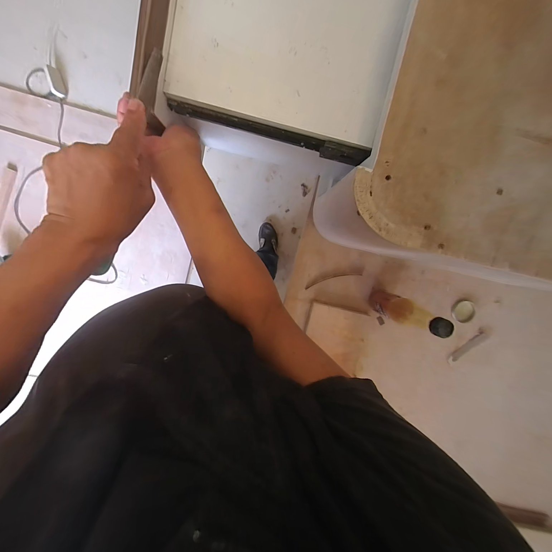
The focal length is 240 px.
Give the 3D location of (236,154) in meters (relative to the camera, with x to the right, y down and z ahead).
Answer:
(-0.205, -0.622, 1.216)

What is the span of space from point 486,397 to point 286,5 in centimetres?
90.8

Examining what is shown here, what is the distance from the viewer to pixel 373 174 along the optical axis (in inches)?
11.20

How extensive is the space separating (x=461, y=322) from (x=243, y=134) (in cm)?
118.0

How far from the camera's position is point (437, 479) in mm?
158

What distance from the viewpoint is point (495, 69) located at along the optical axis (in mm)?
267

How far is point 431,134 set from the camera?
0.277m

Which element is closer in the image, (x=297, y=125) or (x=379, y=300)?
(x=297, y=125)

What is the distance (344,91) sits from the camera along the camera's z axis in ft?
0.974

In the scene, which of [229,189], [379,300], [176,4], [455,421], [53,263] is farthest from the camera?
[229,189]

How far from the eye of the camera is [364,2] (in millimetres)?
281

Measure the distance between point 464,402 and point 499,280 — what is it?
391 mm

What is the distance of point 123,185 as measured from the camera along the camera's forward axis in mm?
231

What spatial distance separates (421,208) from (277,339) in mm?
233

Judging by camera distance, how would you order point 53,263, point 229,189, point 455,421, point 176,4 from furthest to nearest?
point 229,189
point 455,421
point 176,4
point 53,263

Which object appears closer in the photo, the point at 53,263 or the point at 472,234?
the point at 53,263

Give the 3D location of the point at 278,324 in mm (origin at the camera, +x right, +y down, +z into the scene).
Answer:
(3, 60, 296)

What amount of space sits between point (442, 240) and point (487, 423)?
711mm

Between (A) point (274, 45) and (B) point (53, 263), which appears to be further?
(A) point (274, 45)

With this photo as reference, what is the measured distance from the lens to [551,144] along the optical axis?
29.0cm

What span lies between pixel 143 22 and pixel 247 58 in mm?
113

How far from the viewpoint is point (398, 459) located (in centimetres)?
16.7

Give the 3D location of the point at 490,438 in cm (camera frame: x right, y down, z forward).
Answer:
(61.4, 46.5, 67.7)
